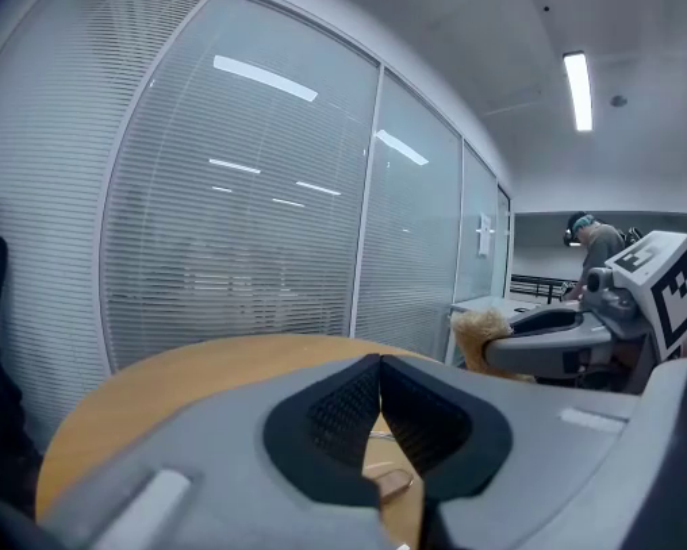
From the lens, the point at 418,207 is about 1.277 metres away.
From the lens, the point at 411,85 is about 1.078 metres away.
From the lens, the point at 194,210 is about 0.670 metres away.
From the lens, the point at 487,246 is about 2.057 metres away.
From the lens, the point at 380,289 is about 1.177 metres away.
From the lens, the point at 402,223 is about 1.207 metres away.
